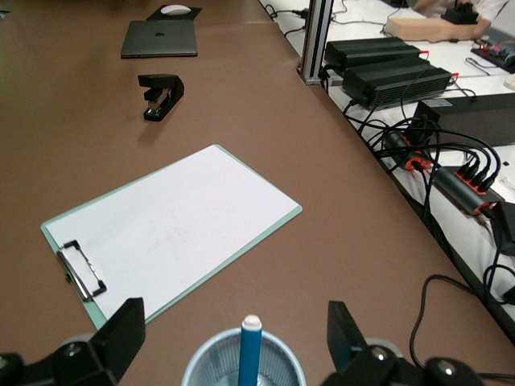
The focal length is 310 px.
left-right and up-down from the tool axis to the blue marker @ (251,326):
Right by 0.5 centimeters, down by 4.5 centimeters
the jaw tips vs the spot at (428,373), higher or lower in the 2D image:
Higher
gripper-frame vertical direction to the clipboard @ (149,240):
Down
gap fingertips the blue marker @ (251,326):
7.5 centimeters
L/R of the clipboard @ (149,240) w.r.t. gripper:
Left
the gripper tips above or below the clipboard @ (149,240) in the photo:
Below
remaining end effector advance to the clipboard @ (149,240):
25.5 centimeters
